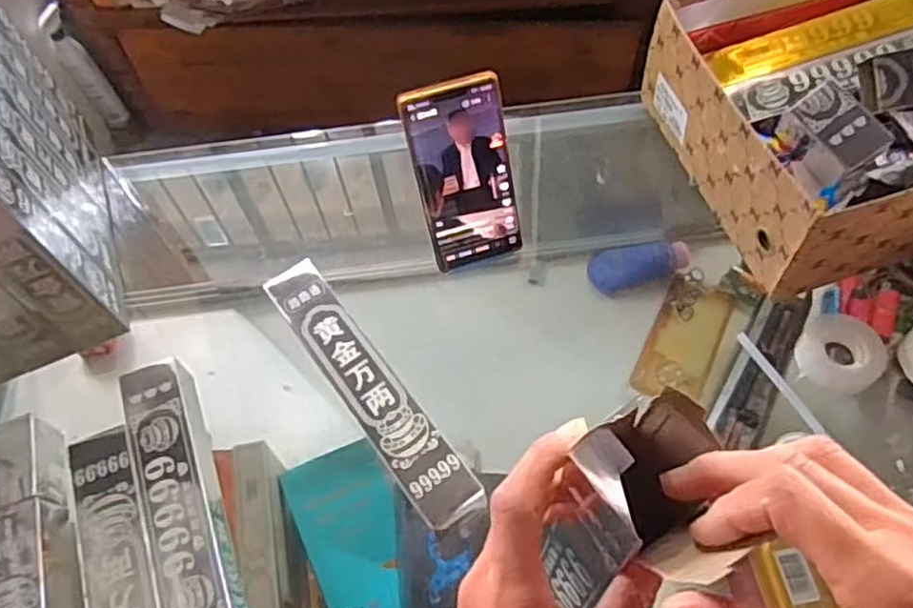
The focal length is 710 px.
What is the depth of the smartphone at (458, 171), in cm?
55.1
